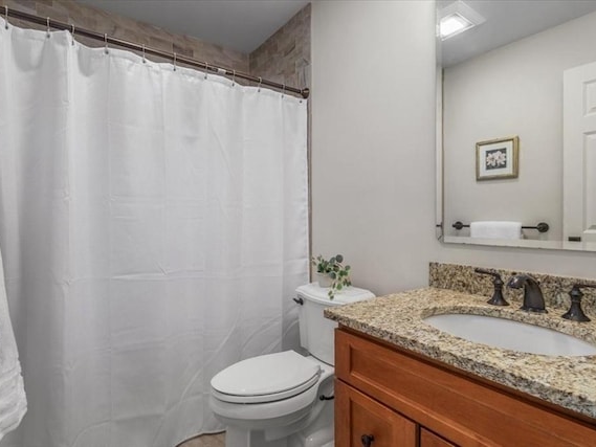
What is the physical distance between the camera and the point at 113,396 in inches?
59.3

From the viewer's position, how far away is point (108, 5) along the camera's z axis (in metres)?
1.99

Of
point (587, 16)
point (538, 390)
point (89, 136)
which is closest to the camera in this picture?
point (538, 390)

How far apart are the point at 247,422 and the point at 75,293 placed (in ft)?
2.88

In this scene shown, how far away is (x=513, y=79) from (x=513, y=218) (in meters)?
0.48

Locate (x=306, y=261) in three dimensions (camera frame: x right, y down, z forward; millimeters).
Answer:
(53, 233, 2048)

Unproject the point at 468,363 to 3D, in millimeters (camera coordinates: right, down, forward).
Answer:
(352, 289, 678)

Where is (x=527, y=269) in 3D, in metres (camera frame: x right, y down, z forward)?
(0.77, 0.15, 1.09)

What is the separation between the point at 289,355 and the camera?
1.54 metres

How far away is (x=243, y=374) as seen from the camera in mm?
1360

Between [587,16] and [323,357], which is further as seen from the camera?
[323,357]

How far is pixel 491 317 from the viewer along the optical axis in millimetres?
1024

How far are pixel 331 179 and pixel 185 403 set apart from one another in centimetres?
140

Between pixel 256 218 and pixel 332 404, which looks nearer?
pixel 332 404

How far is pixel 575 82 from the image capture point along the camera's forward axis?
3.27 feet

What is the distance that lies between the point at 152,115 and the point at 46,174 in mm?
502

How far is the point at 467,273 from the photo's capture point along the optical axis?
1223 millimetres

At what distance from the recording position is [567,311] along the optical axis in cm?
94

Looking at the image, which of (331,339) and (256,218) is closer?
(331,339)

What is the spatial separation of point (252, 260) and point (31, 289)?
97 centimetres

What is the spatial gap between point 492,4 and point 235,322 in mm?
1811

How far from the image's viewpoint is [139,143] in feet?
5.08

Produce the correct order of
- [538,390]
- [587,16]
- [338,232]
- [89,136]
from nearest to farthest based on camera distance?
1. [538,390]
2. [587,16]
3. [89,136]
4. [338,232]
